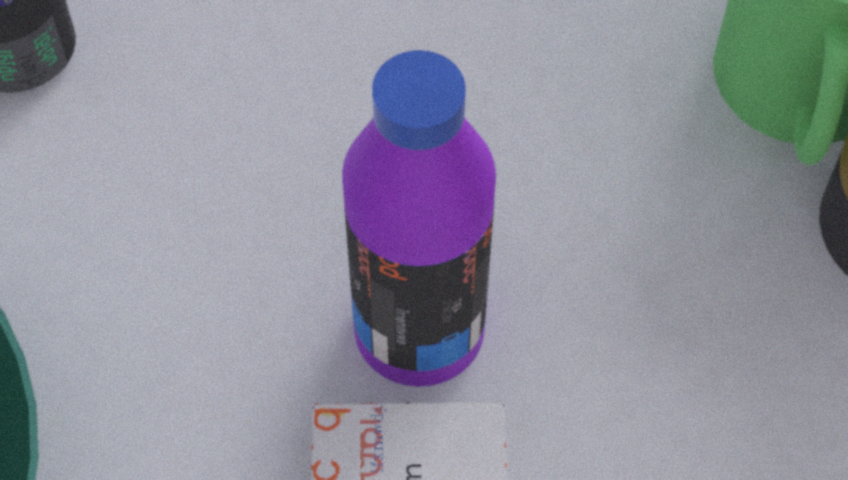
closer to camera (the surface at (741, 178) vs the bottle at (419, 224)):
bottle at (419, 224)
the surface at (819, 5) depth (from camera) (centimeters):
64
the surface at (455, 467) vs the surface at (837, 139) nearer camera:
surface at (455, 467)
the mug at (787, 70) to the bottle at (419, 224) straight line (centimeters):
21
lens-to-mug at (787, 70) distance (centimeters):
68
